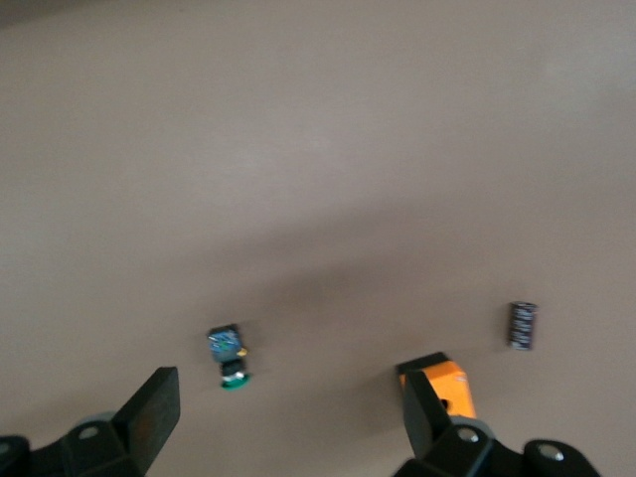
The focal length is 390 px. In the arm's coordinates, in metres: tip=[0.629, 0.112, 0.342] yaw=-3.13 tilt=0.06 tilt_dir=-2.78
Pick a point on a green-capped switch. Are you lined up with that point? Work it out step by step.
Green-capped switch: at (230, 357)
Spot straight below the gripper: (296, 260)
Error right in the picture ≈ -0.086 m
Error up in the picture ≈ -0.120 m
Picture right, in the arm's axes = (cos(yaw), sin(yaw)) = (cos(-3.13), sin(-3.13)) = (-1.000, -0.012)
Picture up, in the arm's axes = (-sin(yaw), cos(yaw)) = (0.012, -1.000)
Move = error right × picture right + error up × picture up = -0.086 × (-1.000, -0.012) + (-0.120) × (0.012, -1.000) = (0.085, 0.121) m
Goal = tip + move = (0.629, 0.112) + (0.085, 0.121) = (0.714, 0.233) m
Length of the move = √(0.085² + 0.121²) = 0.148 m
Lined up (within 0.02 m)? 0.148 ≥ 0.02, so no
